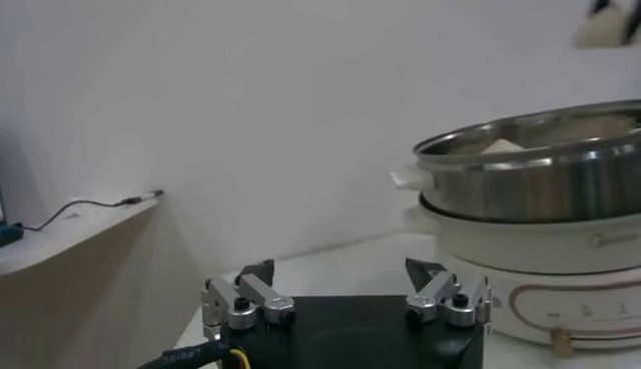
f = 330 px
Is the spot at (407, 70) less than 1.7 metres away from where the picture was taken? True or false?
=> True
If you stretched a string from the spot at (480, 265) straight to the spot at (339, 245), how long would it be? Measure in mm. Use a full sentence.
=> The distance separating the spot at (480, 265) and the spot at (339, 245) is roughly 417 millimetres.
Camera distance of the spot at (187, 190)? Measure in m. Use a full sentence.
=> From the lens, the spot at (187, 190) is about 0.737 metres away.
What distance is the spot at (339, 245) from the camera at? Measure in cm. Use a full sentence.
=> Relative to the camera, the spot at (339, 245) sits at a depth of 75.8 centimetres.
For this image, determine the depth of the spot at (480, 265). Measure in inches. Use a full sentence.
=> The range from the camera to the spot at (480, 265) is 14.5 inches.
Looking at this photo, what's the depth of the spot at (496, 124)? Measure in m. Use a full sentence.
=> From where the picture was taken, the spot at (496, 124) is about 0.526 metres away.
